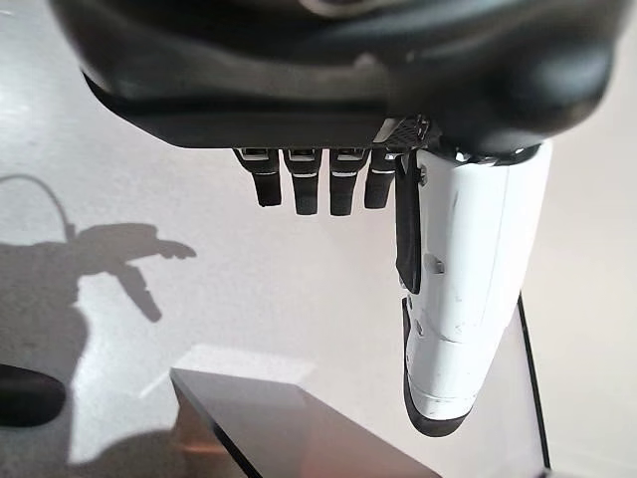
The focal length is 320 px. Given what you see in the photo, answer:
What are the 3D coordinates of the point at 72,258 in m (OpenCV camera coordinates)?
(-0.384, 0.035, 0.483)

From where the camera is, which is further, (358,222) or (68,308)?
(358,222)

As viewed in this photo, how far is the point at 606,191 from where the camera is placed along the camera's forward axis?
5.150 feet

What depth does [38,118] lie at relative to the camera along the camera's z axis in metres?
0.486

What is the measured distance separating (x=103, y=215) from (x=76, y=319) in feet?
0.535

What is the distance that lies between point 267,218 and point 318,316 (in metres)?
0.275

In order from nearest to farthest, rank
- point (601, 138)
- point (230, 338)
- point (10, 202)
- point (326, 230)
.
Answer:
point (10, 202), point (230, 338), point (326, 230), point (601, 138)

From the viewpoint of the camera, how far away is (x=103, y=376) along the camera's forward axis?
48.5 centimetres

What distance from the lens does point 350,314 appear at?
2.912 ft

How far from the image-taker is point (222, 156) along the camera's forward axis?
69.4 cm

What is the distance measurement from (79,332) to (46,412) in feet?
0.348

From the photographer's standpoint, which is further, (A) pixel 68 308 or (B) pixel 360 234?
(B) pixel 360 234

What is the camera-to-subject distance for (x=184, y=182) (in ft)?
2.055

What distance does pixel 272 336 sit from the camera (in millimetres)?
705

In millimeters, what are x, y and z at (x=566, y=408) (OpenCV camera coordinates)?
(1322, 958, 1763)

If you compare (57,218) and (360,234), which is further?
(360,234)

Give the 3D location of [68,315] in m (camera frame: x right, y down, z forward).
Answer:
(-0.379, 0.117, 0.469)

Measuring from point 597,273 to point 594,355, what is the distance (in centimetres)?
42.9

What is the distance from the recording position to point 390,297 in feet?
3.361

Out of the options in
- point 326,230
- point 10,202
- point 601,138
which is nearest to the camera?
point 10,202

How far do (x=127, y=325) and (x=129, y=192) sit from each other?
222 mm

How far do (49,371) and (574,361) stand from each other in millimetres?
2197

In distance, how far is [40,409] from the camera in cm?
42.2
